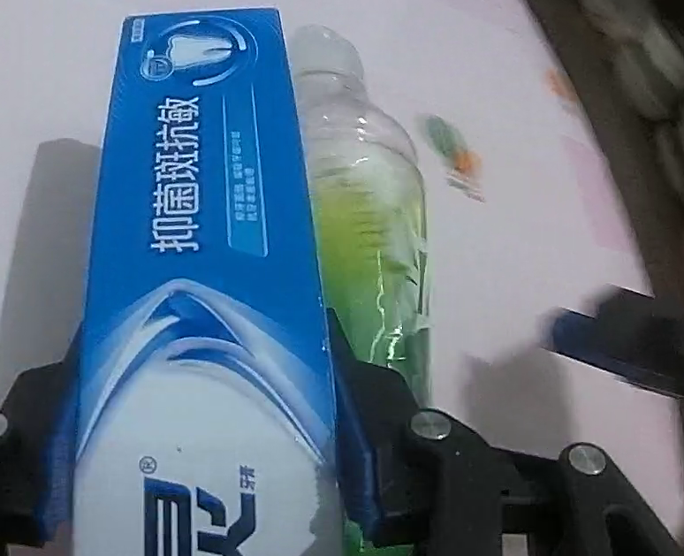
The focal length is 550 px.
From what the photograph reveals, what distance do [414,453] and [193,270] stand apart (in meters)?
0.051

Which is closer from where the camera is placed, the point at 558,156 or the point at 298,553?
the point at 298,553

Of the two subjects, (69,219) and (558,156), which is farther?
(558,156)

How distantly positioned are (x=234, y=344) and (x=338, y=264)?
58 mm

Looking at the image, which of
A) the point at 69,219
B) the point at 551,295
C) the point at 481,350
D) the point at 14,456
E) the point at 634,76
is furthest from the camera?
the point at 634,76

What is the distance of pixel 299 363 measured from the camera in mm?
94

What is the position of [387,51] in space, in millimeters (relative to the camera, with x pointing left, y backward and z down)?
(-32, -314, -136)

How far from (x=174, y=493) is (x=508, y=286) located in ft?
0.799

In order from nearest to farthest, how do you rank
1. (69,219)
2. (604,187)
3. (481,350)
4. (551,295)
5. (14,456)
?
1. (14,456)
2. (69,219)
3. (481,350)
4. (551,295)
5. (604,187)

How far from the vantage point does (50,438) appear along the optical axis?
0.243 feet

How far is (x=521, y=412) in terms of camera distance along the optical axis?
0.265 m

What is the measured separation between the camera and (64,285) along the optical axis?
0.162m

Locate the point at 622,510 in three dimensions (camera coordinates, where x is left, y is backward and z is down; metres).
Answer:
(-0.042, -0.066, 0.034)

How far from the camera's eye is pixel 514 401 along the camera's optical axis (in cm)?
26.4

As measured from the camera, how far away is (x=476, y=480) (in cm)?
7.3

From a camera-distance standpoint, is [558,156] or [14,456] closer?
[14,456]

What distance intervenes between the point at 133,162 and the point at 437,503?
0.285 ft

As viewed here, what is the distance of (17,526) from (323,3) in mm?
315

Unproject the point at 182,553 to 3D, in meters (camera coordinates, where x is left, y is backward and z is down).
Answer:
(0.022, -0.075, 0.045)

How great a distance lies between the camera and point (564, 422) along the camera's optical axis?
0.282 m

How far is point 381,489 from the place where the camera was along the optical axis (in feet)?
0.252

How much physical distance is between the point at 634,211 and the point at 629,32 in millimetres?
376

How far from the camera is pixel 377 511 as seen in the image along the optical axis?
0.074m
